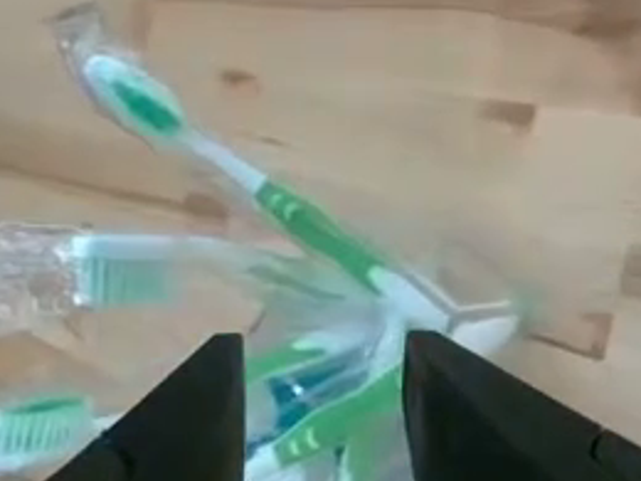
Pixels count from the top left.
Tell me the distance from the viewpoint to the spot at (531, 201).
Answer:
Roughly 31.1 centimetres.
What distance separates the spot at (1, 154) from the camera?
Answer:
Roughly 50.8 centimetres.
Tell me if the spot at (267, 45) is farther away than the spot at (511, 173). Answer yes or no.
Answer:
Yes.
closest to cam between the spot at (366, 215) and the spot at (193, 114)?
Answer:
The spot at (366, 215).
